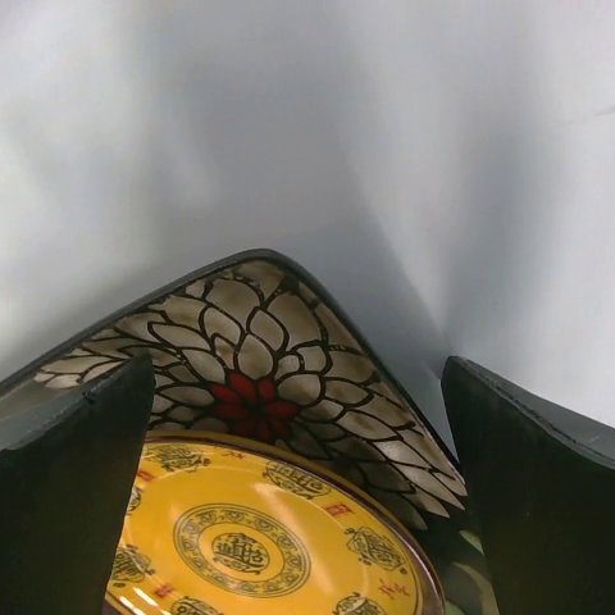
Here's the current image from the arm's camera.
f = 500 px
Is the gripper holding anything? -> Nothing clearly in its grip
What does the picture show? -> It shows a yellow decorated plate and a dark-rimmed, petal-patterned dish between two dark gripper fingers, against a pale surface.
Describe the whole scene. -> Two dark gripper fingers reach in from the lower left and right over a pale grey-white surface. Between them is a dark-rimmed dish with a cream petal pattern around a red flower centre. A shiny yellow oval-looking plate with dark ornamental designs and small red markings overlaps it at the bottom.
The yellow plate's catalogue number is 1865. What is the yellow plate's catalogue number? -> 1865
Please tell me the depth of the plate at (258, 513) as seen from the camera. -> 6.2 inches.
